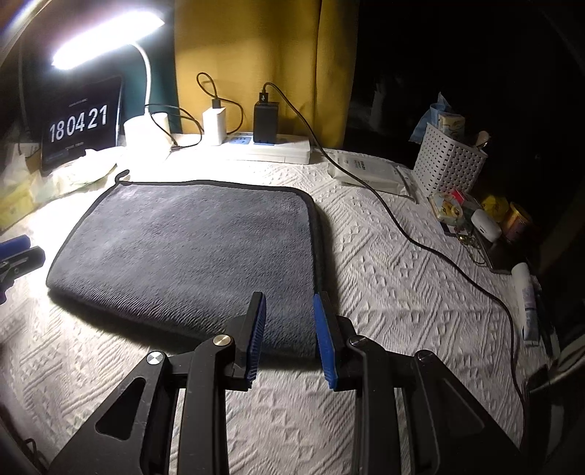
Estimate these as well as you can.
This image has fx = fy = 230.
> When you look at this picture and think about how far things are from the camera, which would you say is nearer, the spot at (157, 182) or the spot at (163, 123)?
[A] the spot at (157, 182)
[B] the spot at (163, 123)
A
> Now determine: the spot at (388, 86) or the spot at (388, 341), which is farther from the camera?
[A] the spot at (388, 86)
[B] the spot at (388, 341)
A
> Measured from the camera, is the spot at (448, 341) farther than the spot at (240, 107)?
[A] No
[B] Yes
A
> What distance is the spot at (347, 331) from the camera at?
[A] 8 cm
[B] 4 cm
A
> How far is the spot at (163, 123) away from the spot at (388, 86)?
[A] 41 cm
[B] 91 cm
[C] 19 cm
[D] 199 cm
A
